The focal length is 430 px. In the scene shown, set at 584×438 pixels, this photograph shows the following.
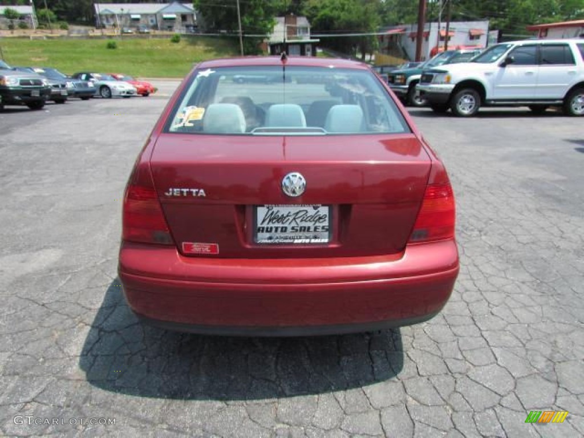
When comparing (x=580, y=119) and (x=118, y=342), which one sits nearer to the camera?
(x=118, y=342)

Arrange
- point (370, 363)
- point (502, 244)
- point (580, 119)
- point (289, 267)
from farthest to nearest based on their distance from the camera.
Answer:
1. point (580, 119)
2. point (502, 244)
3. point (370, 363)
4. point (289, 267)

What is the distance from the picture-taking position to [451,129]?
34.1 ft

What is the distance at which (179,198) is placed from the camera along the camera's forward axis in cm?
197

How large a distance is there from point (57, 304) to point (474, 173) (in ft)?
18.6

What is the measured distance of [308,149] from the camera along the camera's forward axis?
6.84 ft

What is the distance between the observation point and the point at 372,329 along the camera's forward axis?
7.00ft

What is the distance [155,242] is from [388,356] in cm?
149

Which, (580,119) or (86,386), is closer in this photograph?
(86,386)

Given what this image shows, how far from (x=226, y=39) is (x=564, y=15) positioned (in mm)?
61485

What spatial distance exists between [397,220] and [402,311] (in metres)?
0.45

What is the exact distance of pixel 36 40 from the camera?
6556 cm

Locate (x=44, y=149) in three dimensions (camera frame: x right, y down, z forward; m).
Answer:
(-4.68, -1.32, 8.07)

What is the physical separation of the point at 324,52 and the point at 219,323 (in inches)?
3194

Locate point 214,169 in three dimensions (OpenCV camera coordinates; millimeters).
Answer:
(-356, -228, 1952)

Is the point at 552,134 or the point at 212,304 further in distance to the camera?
the point at 552,134

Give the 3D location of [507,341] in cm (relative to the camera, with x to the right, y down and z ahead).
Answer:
(133, 76, 263)

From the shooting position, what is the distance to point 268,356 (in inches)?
98.7

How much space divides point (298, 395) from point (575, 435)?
4.27 ft

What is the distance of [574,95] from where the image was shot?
12.0 meters

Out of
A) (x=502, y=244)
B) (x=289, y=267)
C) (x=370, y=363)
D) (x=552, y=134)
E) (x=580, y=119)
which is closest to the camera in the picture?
(x=289, y=267)

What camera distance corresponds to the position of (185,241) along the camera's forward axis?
2.04m

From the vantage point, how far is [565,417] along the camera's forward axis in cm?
208
